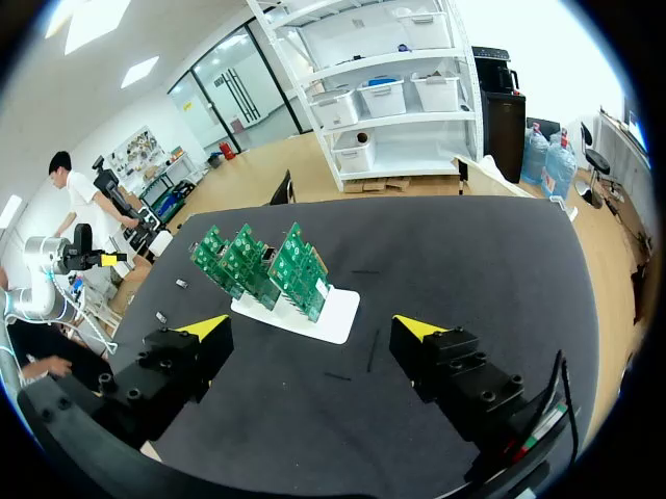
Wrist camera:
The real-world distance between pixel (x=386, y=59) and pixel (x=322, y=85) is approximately 79.1 cm.
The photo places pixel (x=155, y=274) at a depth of 60.2 cm.
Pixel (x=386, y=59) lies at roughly 87.4 cm from the camera.
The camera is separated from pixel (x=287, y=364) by 26.9 cm.
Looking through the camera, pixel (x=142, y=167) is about 301.1 cm away.
